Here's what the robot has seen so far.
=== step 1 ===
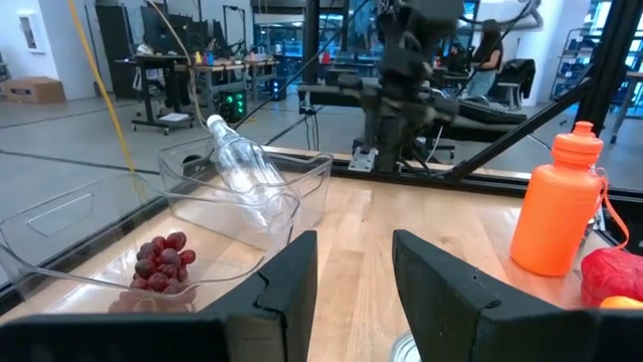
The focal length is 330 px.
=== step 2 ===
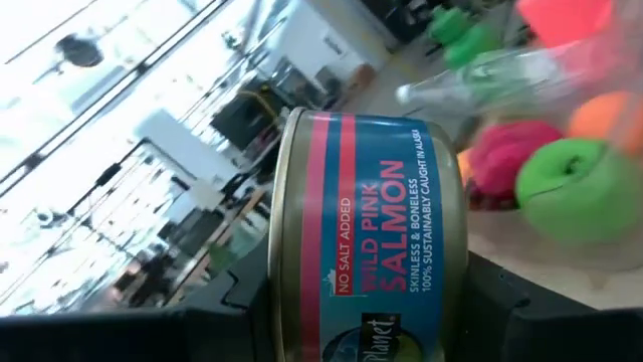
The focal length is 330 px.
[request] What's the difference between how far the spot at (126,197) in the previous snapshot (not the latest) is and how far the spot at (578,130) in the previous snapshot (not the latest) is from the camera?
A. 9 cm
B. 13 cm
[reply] B
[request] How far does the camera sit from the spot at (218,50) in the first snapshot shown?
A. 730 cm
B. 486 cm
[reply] B
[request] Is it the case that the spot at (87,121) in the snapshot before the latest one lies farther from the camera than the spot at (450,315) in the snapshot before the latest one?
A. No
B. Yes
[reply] B
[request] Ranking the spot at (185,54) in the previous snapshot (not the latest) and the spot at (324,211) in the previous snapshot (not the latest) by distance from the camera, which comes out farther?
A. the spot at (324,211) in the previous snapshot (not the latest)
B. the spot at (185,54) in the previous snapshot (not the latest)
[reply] B
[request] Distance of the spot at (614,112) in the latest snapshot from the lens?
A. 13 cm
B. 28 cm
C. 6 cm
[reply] B
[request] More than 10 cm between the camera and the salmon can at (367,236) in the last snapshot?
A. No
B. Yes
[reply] A
